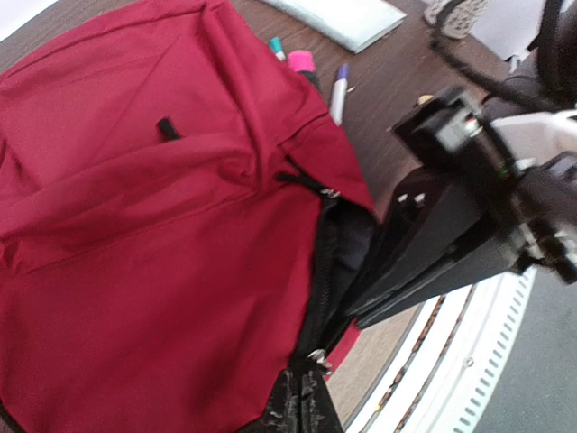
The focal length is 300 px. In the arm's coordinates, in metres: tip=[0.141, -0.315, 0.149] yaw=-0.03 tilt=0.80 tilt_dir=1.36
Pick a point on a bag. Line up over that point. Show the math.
Bag: pixel (187, 225)
Spot straight below the gripper: (267, 356)
Error right in the picture ≈ -0.065 m
Error up in the picture ≈ 0.094 m
Picture right, in the arm's axes = (cos(yaw), sin(yaw)) = (cos(-0.03), sin(-0.03)) = (1.000, -0.030)
Picture up, in the arm's axes = (-sin(yaw), cos(yaw)) = (0.030, 1.000)
Move = error right * picture right + error up * picture up = -0.065 * (1.000, -0.030) + 0.094 * (0.030, 1.000) = (-0.062, 0.096) m
Target = tip + move = (0.141, -0.315) + (-0.062, 0.096) = (0.079, -0.219) m
Distance to move = sqrt((-0.062)^2 + 0.096^2) = 0.114 m
Lined up before moving (within 0.02 m)? 0.114 >= 0.02, so no
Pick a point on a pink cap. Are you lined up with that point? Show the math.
Pink cap: pixel (301, 60)
Spot straight below the gripper: (267, 356)
Error right in the picture ≈ 0.023 m
Error up in the picture ≈ 0.294 m
Picture right, in the arm's axes = (cos(yaw), sin(yaw)) = (cos(-0.03), sin(-0.03)) = (1.000, -0.030)
Picture up, in the arm's axes = (-sin(yaw), cos(yaw)) = (0.030, 1.000)
Move = error right * picture right + error up * picture up = 0.023 * (1.000, -0.030) + 0.294 * (0.030, 1.000) = (0.032, 0.293) m
Target = tip + move = (0.141, -0.315) + (0.032, 0.293) = (0.173, -0.022) m
Distance to move = sqrt(0.032^2 + 0.293^2) = 0.295 m
Lined up (within 0.02 m)? 0.295 >= 0.02, so no
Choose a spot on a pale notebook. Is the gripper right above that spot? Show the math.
Pale notebook: pixel (355, 23)
Spot straight below the gripper: (267, 356)
Error right in the picture ≈ 0.097 m
Error up in the picture ≈ 0.394 m
Picture right, in the arm's axes = (cos(yaw), sin(yaw)) = (cos(-0.03), sin(-0.03)) = (1.000, -0.030)
Picture up, in the arm's axes = (-sin(yaw), cos(yaw)) = (0.030, 1.000)
Move = error right * picture right + error up * picture up = 0.097 * (1.000, -0.030) + 0.394 * (0.030, 1.000) = (0.109, 0.391) m
Target = tip + move = (0.141, -0.315) + (0.109, 0.391) = (0.250, 0.076) m
Distance to move = sqrt(0.109^2 + 0.391^2) = 0.406 m
Lined up (within 0.02 m)? 0.406 >= 0.02, so no
